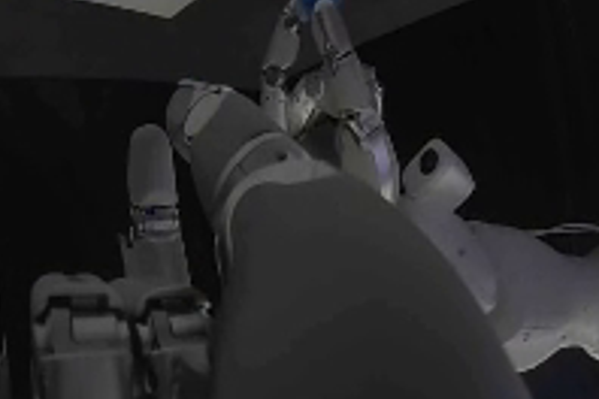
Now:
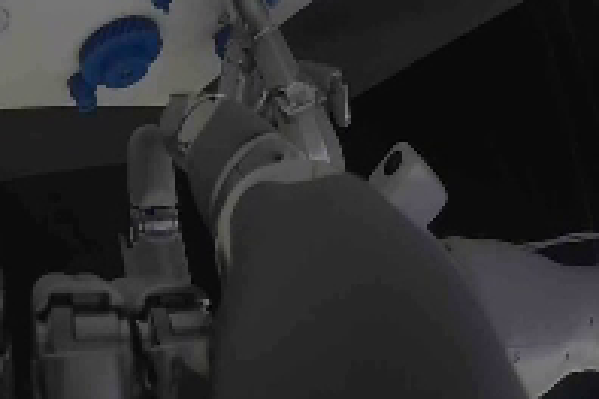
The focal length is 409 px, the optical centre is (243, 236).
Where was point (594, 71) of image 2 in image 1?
[592, 68]
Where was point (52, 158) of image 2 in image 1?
[30, 56]
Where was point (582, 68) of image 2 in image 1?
[580, 63]
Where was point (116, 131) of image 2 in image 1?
[99, 34]
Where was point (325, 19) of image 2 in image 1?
out of view
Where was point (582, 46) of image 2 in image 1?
[582, 42]
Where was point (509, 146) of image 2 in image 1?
[499, 128]
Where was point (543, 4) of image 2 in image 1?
out of view
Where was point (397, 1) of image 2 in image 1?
out of view
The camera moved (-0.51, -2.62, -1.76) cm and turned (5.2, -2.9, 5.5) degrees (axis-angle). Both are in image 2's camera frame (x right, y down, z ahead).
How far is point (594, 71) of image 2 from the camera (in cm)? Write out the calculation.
In image 1: (592, 68)
Lens distortion: too large to triangulate
Estimated depth: about 103.9 cm
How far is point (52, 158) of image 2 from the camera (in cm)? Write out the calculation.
In image 1: (30, 56)
Lens distortion: too large to triangulate
Estimated depth: about 41.7 cm
